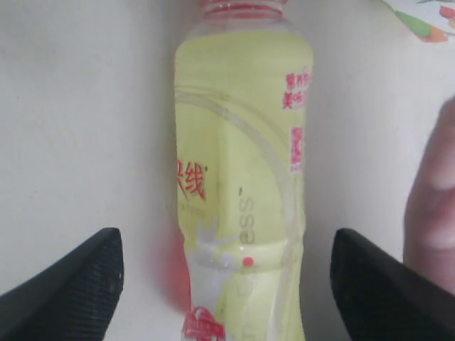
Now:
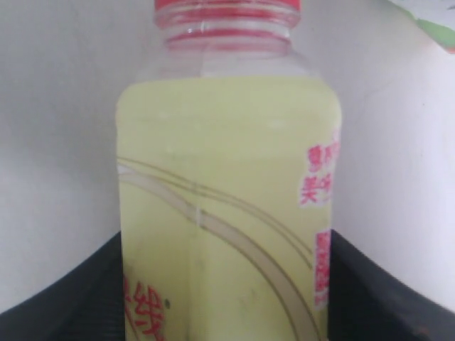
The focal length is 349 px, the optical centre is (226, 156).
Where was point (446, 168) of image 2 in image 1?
[417, 139]
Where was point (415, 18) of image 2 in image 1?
[394, 9]
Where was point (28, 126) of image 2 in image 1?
[92, 75]
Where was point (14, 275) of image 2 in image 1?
[74, 188]
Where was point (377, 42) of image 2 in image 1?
[364, 30]
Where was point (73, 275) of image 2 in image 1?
on the gripper
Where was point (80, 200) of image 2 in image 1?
[126, 135]
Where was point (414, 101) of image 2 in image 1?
[393, 81]
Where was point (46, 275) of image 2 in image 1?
[97, 191]
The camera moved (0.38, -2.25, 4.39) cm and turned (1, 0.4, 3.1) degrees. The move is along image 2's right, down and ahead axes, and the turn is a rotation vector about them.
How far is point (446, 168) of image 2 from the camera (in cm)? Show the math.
In image 1: (417, 139)
Lens distortion: small
With the camera's turn undone = (417, 139) rotated by (-1, -0.4, -3.1) degrees = (413, 135)
Disparity in x = 413 - 446 = -33 px
Pixels from centre = 413 - 226 = 187 px
Depth = (focal length · move right - pixels from centre · move ahead) / disparity = (349 · 0.38 - 187 · 4.39) / (-33) = (132.62 - 820.93) / (-33) = -688.31 / (-33) = 20.9 cm
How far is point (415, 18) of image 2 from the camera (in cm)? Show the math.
In image 1: (394, 9)
Lens distortion: small
With the camera's turn undone = (394, 9) rotated by (-1, -0.4, -3.1) degrees = (382, 8)
Disparity in x = 382 - 415 = -33 px
Pixels from centre = 382 - 226 = 156 px
Depth = (focal length · move right - pixels from centre · move ahead) / disparity = (349 · 0.38 - 156 · 4.39) / (-33) = (132.62 - 684.84) / (-33) = -552.22 / (-33) = 16.7 cm
